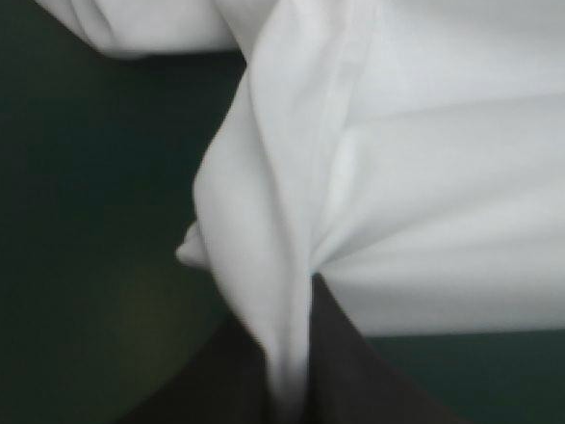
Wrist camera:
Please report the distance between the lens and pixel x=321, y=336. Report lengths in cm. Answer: Relative to the camera, pixel x=321, y=336 sits at a depth of 8.7 cm.
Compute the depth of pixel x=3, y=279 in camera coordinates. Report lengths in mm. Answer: Pixel x=3, y=279 appears at a camera distance of 234 mm.
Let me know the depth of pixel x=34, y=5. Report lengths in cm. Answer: In camera coordinates, pixel x=34, y=5 has a depth of 22.5 cm.
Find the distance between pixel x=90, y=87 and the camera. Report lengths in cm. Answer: The range from the camera to pixel x=90, y=87 is 22.4 cm.
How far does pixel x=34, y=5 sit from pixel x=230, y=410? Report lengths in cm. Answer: The straight-line distance between pixel x=230, y=410 and pixel x=34, y=5 is 23.2 cm.
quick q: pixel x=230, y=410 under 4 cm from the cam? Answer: no
